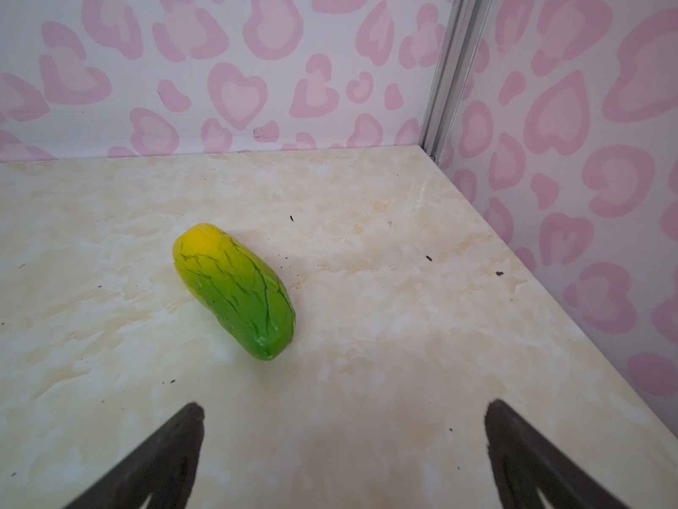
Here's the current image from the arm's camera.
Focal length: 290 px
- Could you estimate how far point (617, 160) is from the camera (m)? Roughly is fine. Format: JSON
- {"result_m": 0.25}
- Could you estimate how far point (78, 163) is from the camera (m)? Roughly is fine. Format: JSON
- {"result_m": 0.34}
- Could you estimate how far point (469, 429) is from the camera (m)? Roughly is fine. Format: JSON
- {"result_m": 0.18}
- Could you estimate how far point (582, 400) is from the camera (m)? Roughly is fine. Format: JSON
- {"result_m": 0.20}
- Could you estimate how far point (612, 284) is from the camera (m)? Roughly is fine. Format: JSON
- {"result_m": 0.26}
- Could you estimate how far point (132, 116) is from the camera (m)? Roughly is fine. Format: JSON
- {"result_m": 0.36}
